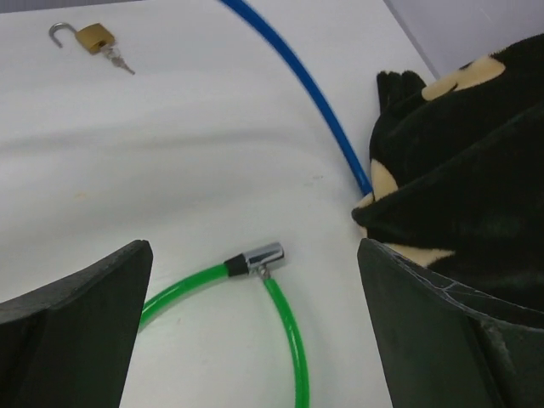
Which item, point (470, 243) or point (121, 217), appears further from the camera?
point (121, 217)

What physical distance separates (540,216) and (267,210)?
9.33 inches

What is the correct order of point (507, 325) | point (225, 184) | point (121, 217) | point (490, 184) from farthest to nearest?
point (225, 184) → point (121, 217) → point (490, 184) → point (507, 325)

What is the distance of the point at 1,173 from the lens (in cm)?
36.2

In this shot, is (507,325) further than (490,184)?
No

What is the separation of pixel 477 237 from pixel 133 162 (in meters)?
0.34

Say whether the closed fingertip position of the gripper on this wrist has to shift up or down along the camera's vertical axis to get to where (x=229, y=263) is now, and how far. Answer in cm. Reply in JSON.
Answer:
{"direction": "down", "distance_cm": 3.9}

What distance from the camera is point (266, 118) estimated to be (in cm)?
45.2

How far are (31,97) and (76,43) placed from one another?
9.5 centimetres

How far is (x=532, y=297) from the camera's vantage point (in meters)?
0.26

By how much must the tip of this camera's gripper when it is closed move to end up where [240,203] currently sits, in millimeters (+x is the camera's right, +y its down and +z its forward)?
(-27, -18, 248)

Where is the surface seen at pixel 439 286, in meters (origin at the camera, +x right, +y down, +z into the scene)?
(0.043, 0.021, 0.095)

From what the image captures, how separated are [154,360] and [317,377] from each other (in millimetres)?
148

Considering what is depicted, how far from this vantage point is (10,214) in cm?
34.7

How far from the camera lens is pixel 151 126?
0.42 metres

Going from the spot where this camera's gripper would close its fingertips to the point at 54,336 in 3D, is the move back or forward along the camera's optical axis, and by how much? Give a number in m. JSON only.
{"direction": "back", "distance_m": 0.072}

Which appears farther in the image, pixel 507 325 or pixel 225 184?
pixel 225 184

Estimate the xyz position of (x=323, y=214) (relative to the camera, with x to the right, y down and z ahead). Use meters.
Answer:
(0.056, 0.012, 0.409)

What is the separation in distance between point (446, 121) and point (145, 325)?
1.078 ft

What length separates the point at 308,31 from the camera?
53.3cm

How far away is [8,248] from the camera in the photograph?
1.094 ft

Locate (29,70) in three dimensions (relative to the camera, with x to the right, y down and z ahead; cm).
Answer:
(-28.7, -15.7, 42.1)

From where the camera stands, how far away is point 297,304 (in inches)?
14.22

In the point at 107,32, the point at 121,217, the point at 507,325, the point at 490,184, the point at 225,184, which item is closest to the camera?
the point at 507,325

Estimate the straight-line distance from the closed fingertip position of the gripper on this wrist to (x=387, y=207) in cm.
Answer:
21.8

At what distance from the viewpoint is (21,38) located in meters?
0.44

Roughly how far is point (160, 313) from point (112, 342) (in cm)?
24.1
